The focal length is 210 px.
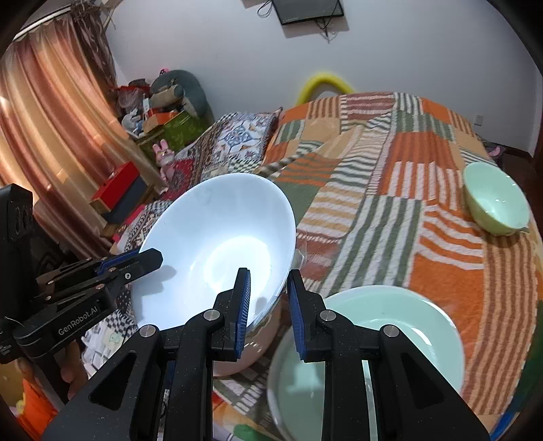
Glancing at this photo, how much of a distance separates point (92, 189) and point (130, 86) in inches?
36.34

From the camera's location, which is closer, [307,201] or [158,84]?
[307,201]

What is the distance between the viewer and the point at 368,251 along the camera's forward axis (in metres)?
0.24

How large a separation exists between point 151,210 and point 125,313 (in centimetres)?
41.4

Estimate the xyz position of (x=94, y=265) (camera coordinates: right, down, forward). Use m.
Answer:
(-0.156, 0.036, 0.142)

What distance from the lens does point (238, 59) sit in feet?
3.67

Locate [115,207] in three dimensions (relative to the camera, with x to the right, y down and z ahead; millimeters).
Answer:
(-692, -83, 781)

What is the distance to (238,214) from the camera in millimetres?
183

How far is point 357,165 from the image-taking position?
1.235 feet

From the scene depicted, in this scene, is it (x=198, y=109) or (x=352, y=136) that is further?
(x=198, y=109)

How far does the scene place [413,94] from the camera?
938 mm

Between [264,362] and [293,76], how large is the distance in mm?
1508

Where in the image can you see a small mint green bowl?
[495, 200]

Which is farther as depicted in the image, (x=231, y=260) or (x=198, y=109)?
(x=198, y=109)

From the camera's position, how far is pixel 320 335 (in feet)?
0.23

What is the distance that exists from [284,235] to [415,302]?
0.17 m

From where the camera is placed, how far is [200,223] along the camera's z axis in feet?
0.63

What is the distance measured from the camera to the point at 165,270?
0.575 ft
